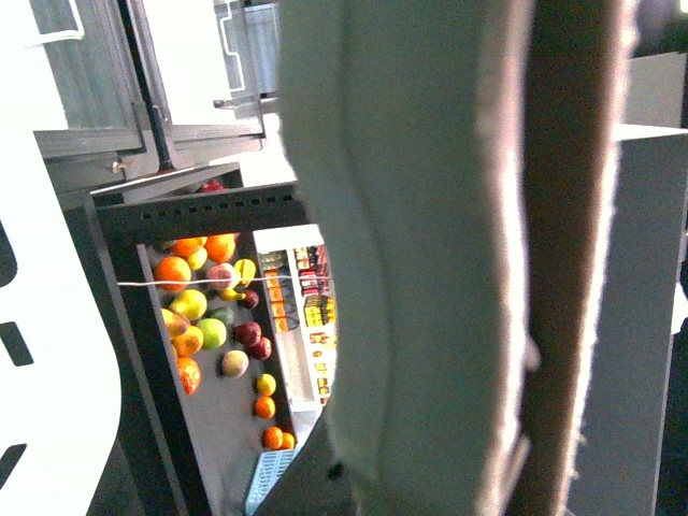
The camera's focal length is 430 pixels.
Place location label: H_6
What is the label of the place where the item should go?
The item should go to H_6.
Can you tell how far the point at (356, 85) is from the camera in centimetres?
around 4.3 cm
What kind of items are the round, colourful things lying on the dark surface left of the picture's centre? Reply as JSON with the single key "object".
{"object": "fruit"}
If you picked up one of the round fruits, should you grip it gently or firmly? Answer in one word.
Gently
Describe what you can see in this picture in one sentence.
A large, blurry grey object close to the camera blocks much of the view, with assorted colourful fruit on a dark surface and shelves of packaged goods behind it.
